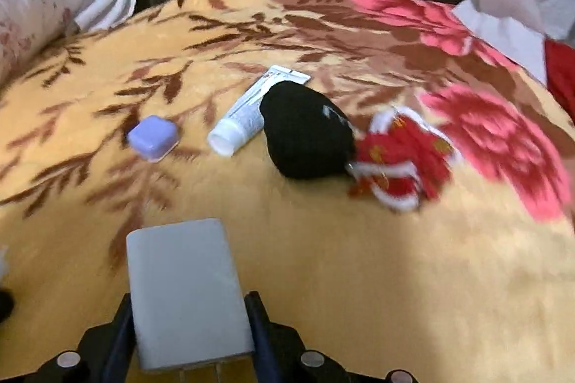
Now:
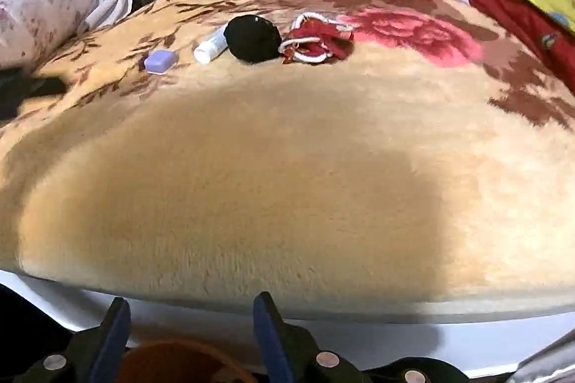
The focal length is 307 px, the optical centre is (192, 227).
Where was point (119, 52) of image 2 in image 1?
[102, 90]
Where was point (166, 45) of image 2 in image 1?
[166, 97]
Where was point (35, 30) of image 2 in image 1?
[5, 36]
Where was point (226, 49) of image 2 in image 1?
[258, 134]
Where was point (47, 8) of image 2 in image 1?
[25, 6]
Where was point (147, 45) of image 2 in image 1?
[141, 87]
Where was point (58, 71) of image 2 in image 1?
[23, 103]
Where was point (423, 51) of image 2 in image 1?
[519, 187]
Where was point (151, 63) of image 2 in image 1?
[139, 143]
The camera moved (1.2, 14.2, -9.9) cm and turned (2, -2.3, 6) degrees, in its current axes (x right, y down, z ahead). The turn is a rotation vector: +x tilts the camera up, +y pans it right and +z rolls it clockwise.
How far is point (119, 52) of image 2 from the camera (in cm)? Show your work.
In image 1: (102, 90)
Lens distortion: too large to triangulate
Estimated depth ≈ 40.5 cm
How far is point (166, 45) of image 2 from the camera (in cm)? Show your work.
In image 1: (166, 97)
Lens distortion: too large to triangulate
Estimated depth ≈ 37.0 cm
